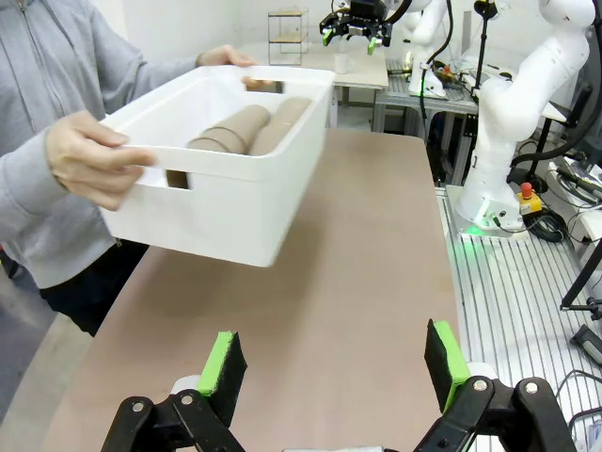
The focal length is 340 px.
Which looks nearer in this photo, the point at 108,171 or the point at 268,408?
the point at 108,171

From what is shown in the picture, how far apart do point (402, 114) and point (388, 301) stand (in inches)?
99.40

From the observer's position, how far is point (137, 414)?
8.3 centimetres

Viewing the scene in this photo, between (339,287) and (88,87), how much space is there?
2.065 ft

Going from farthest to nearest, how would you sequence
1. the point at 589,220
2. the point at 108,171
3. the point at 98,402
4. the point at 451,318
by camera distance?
the point at 589,220, the point at 451,318, the point at 98,402, the point at 108,171

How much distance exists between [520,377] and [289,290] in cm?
51.2

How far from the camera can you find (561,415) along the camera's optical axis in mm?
63

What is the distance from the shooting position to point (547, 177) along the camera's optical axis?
985 millimetres

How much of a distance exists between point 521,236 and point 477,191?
0.204 meters

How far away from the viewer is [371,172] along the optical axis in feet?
2.830

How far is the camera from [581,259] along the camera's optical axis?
0.779 metres

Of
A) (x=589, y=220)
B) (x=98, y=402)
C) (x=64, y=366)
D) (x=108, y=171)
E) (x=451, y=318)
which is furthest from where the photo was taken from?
(x=64, y=366)

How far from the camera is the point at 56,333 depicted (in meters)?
1.445

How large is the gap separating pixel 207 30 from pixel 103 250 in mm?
2527

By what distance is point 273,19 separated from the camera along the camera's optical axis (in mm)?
1929

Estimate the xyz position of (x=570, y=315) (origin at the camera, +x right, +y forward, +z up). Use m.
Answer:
(0.665, 0.648, -0.207)

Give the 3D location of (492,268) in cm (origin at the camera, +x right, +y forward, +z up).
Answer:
(48.5, 78.4, -9.2)

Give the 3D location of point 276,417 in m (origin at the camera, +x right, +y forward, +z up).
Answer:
(-0.037, 0.413, -0.248)

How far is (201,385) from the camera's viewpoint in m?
0.101

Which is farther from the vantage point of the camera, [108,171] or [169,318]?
[169,318]

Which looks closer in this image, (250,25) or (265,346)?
(265,346)

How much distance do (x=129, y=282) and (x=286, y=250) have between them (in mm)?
313

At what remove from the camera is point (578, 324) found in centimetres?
62.6
